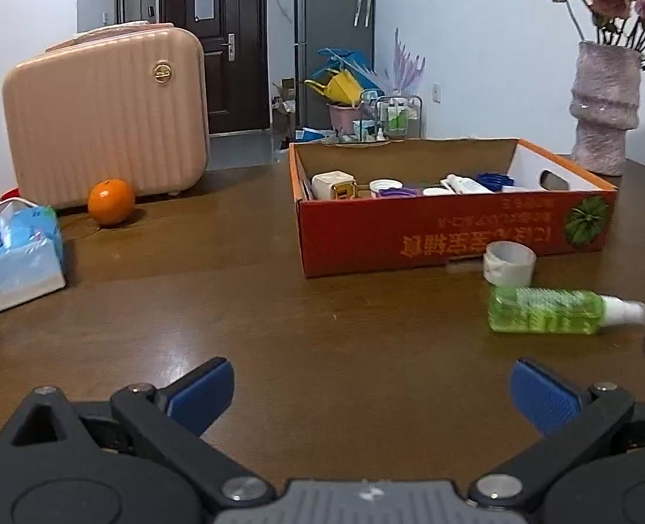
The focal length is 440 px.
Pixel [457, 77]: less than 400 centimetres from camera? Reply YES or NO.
YES
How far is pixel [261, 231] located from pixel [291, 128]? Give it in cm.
around 345.1 centimetres
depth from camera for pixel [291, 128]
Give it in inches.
around 146.5 inches
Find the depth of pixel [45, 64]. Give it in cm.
around 45.3 centimetres
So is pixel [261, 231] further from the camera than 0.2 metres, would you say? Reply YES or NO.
YES
